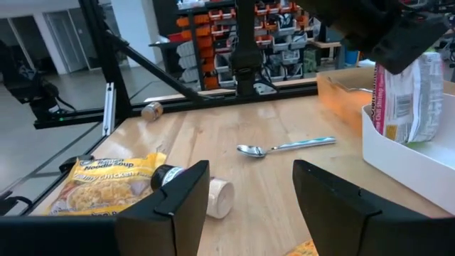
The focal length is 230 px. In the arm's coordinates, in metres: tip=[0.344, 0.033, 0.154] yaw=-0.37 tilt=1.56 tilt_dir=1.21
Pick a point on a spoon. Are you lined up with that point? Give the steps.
Spoon: at (284, 146)
Spot straight below the gripper: below the image
Offset right in the image ≈ 0.068 m
Offset up in the image ≈ 0.274 m
Image right, in the arm's axes = (cos(yaw), sin(yaw)) = (cos(-0.37), sin(-0.37)) = (0.932, -0.362)
Image up, in the arm's axes = (-sin(yaw), cos(yaw)) = (0.362, 0.932)
Move = offset right × image right + offset up × image up = 0.068 × (0.932, -0.362) + 0.274 × (0.362, 0.932) = (0.163, 0.231) m
New position = tip + move = (0.344, 0.033) + (0.163, 0.231) = (0.507, 0.264) m
Length of the move = √(0.163² + 0.231²) = 0.283 m
Lined up (within 0.02 m)? 0.283 ≥ 0.02, so no
